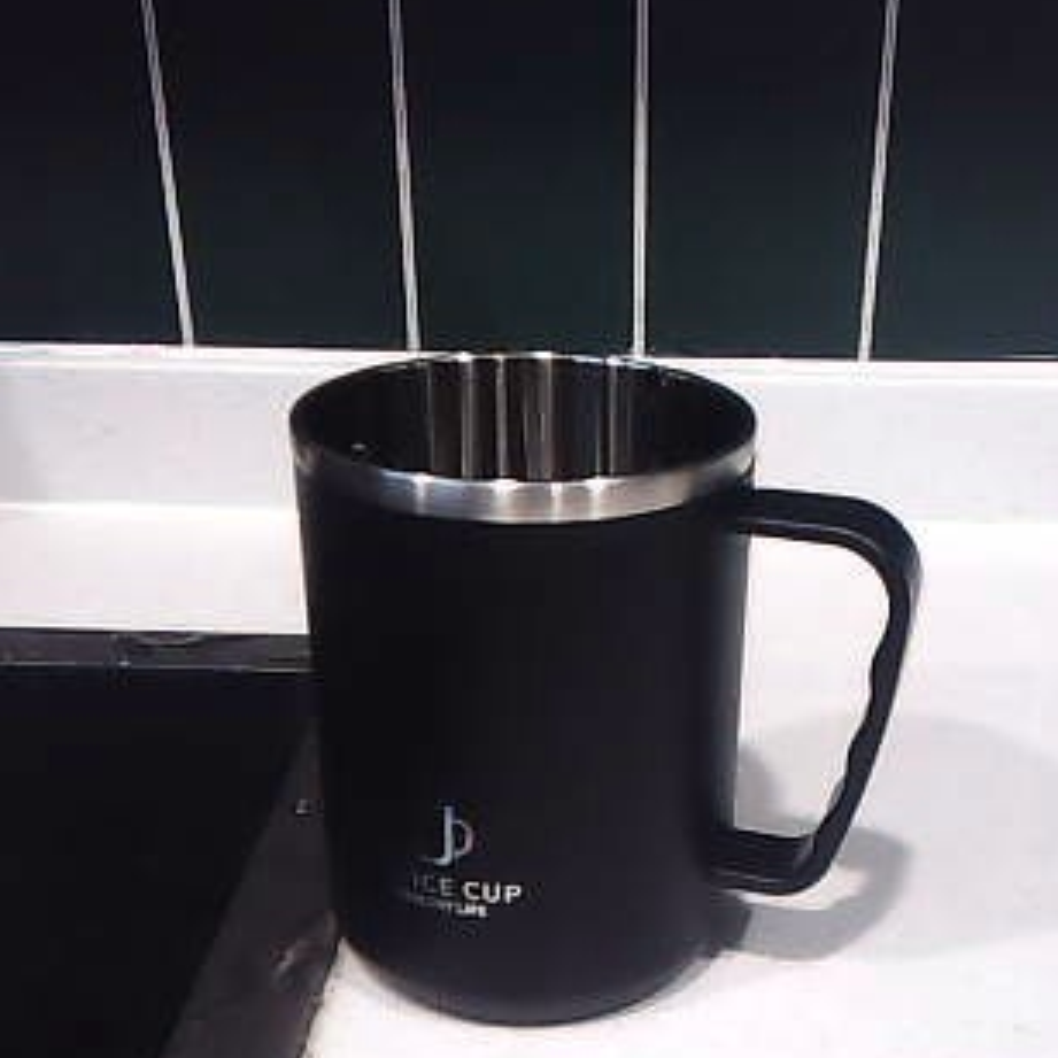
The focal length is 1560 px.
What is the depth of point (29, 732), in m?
0.440
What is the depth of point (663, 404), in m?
0.310
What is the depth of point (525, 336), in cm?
53.5
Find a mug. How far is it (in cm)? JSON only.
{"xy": [525, 694], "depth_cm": 26.3}
